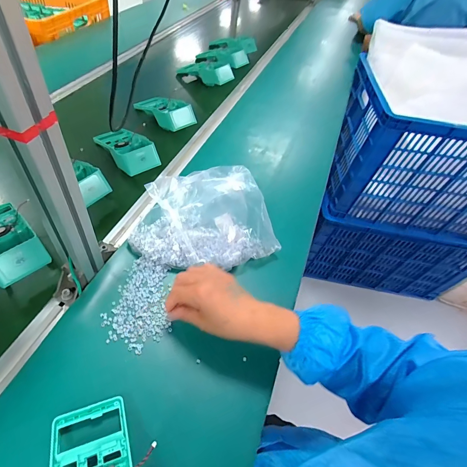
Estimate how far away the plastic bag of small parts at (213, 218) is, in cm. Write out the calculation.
Opposite edges: (127, 241), (278, 241)
Real span ≈ 24.8 cm
Apparent span = 278 − 127 = 151 px
Focal length ≈ 280 px
Depth = focal length × real span / apparent span = 280 × 24.8 / 151 = 46.0 cm
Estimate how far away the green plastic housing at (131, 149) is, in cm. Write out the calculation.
Opposite edges: (93, 138), (161, 164)
Real span ≈ 16.2 cm
Apparent span = √((161 − 93)² + (164 − 138)²) = 73 px
Depth = focal length × real span / apparent span = 280 × 16.2 / 73 = 62.1 cm
